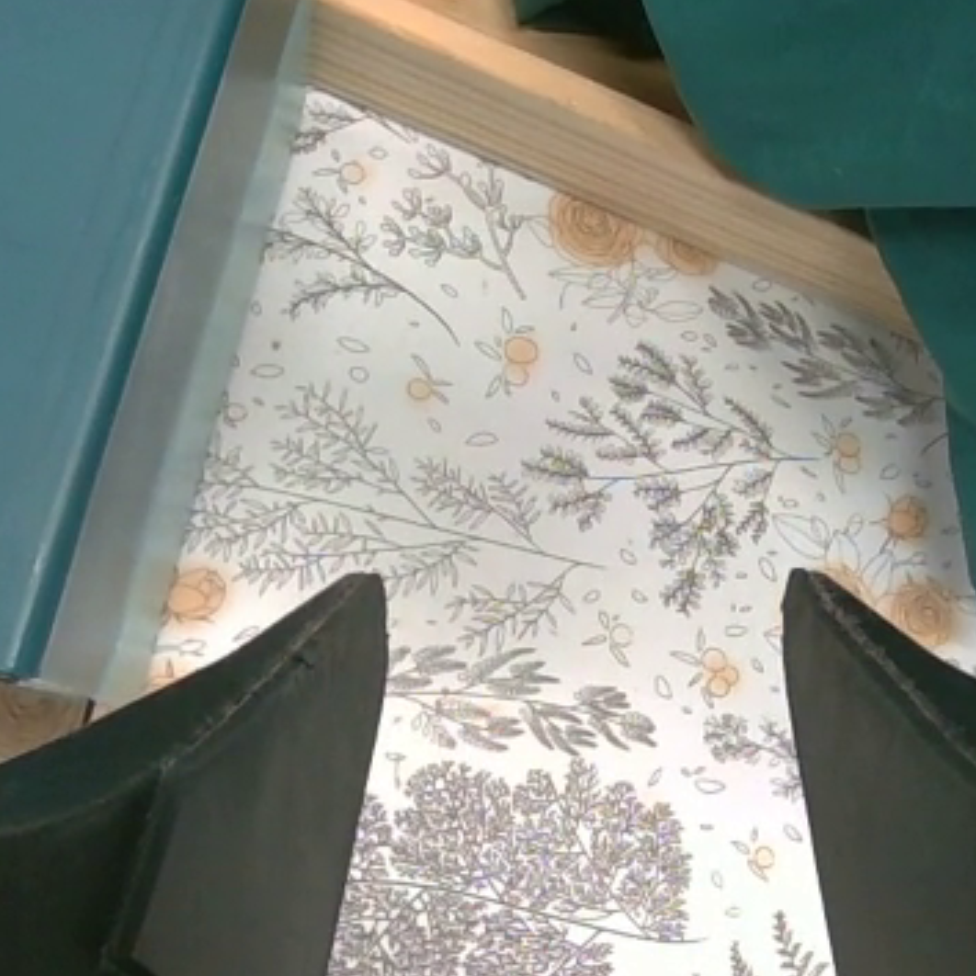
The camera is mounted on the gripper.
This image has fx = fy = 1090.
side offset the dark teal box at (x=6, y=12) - Left by 124 mm.
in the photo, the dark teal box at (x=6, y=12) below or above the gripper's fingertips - Above.
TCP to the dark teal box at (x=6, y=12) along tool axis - 137 mm.
